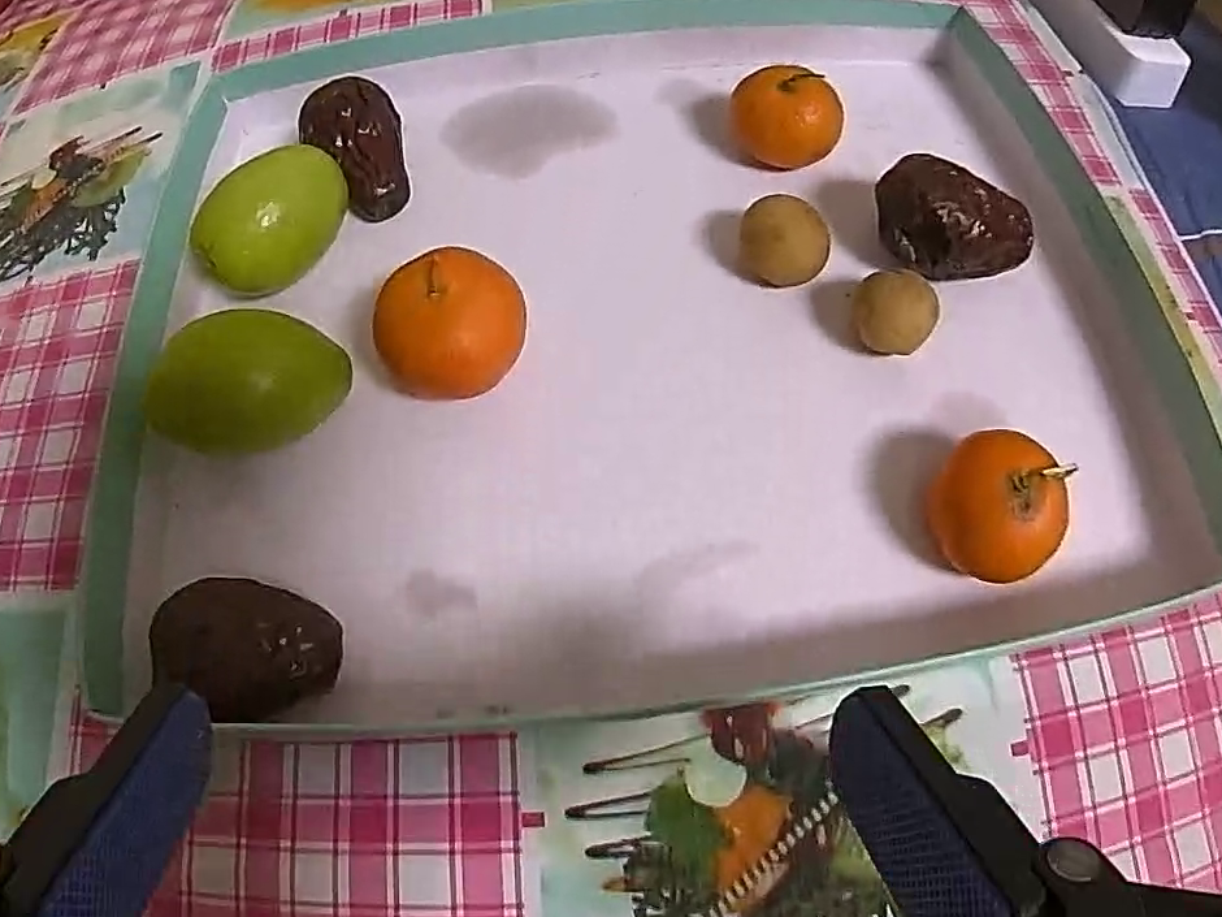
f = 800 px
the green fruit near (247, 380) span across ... 37 mm
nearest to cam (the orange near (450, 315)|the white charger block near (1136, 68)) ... the orange
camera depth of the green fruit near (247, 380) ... 189 mm
